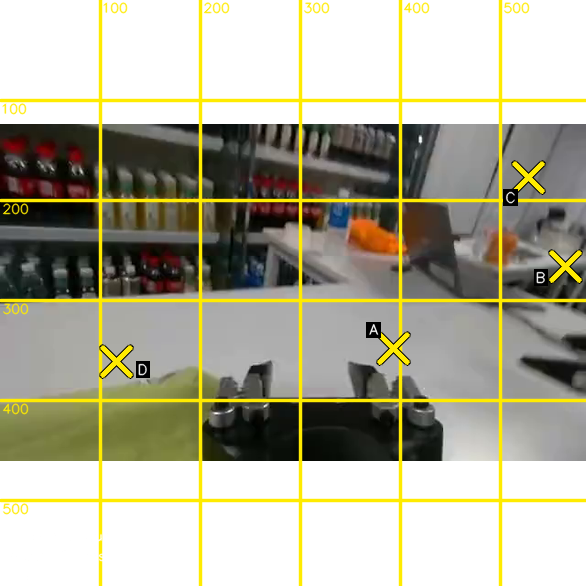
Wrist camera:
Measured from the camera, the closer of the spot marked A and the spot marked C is the spot marked A.
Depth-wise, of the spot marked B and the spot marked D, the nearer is the spot marked D.
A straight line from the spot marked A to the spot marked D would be 389 millimetres long.
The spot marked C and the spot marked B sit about 2162 millimetres from each other.
